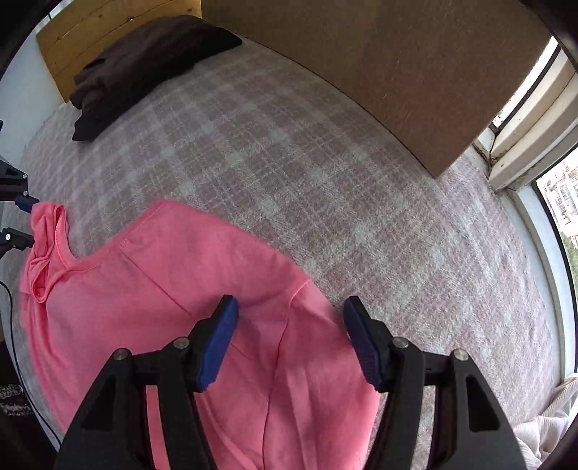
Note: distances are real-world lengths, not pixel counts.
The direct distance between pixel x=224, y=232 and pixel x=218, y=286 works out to 32 millimetres.
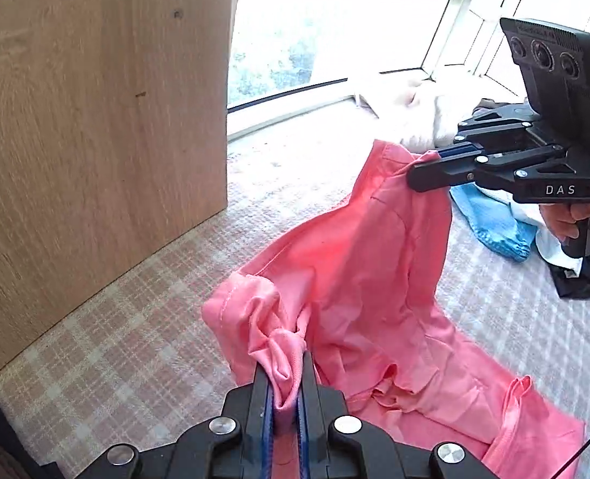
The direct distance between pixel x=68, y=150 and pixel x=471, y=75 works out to 1333 millimetres.
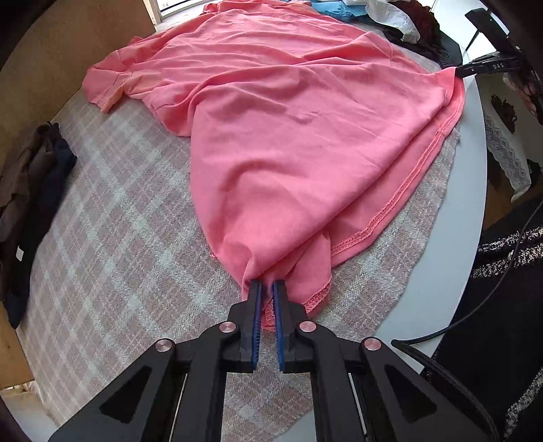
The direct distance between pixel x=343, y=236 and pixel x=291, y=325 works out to 79 millimetres.
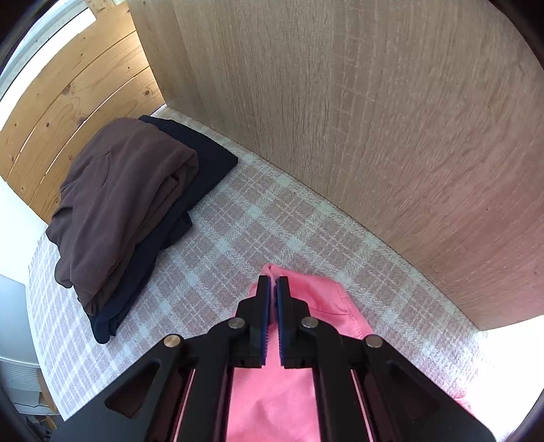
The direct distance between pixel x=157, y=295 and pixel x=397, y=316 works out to 211 millimetres.
